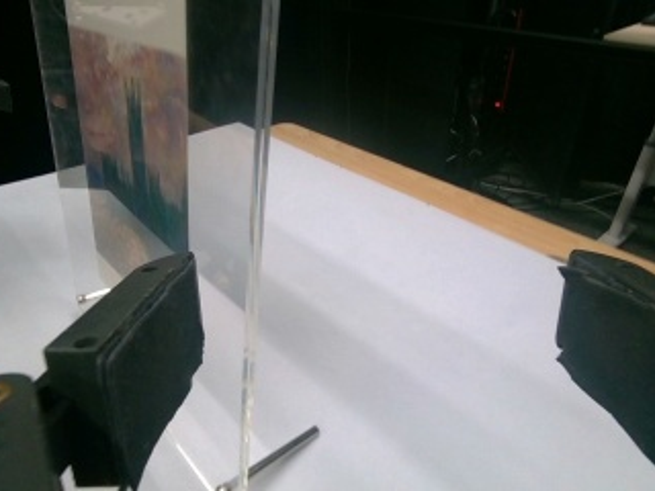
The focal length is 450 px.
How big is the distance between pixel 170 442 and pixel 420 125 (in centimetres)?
164.0

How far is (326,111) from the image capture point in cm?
155.6

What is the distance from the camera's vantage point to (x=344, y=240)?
466mm

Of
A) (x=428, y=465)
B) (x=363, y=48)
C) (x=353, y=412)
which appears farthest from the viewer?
(x=363, y=48)

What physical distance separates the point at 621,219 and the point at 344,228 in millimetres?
1524

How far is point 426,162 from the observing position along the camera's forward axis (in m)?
1.808

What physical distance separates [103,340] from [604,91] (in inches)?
77.52

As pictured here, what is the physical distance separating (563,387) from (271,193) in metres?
0.377

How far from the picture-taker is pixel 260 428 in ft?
0.936

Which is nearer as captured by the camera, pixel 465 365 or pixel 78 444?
pixel 78 444

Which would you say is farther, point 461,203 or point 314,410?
point 461,203

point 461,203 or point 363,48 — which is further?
point 363,48

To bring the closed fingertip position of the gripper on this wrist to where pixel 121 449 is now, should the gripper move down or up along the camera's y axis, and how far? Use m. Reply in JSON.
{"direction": "down", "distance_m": 0.023}

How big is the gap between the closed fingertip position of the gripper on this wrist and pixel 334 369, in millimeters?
229

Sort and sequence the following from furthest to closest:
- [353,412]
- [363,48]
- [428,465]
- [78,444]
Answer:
[363,48] > [353,412] > [428,465] > [78,444]

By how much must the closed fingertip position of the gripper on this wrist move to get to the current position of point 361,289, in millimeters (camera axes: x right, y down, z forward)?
(19, 33, 287)

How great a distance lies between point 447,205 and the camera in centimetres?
56.6

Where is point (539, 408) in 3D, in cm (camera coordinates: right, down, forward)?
(14.3, 11.0, 29.5)

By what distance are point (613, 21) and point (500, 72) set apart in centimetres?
64.6

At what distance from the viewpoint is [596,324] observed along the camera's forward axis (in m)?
0.080

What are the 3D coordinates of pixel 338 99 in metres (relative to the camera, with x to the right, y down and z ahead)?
(0.041, -0.518, 1.575)

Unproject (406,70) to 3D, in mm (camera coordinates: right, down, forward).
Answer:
(294, -650, 1642)

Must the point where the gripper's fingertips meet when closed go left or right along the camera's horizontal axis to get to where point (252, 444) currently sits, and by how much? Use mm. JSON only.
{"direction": "left", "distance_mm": 58}

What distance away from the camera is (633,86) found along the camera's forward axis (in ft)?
5.093

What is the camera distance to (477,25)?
3.713 feet

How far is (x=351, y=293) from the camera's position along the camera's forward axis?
394 mm

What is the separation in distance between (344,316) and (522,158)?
1890 mm
